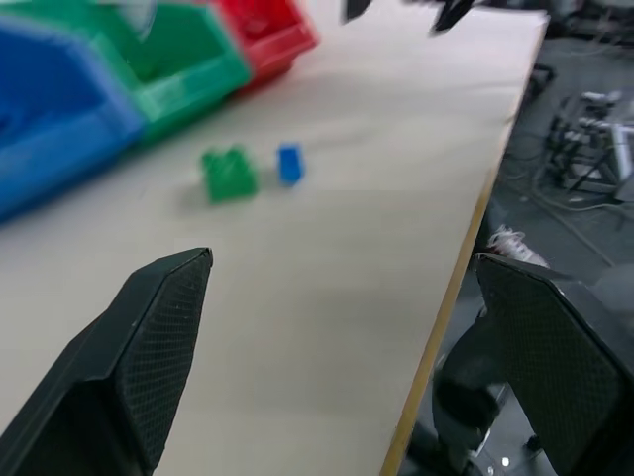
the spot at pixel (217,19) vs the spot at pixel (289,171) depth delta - 53mm
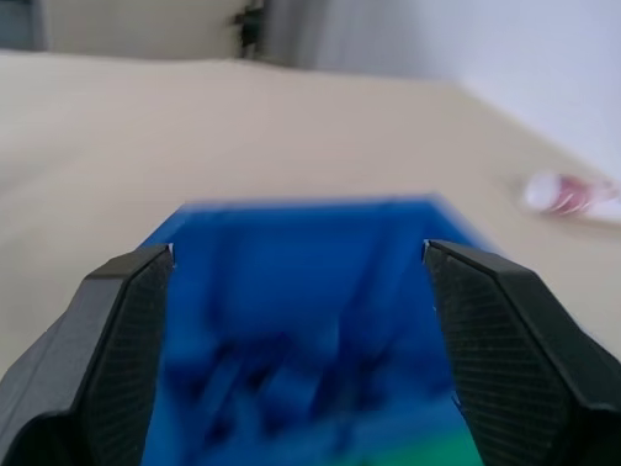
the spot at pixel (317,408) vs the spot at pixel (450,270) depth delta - 132mm
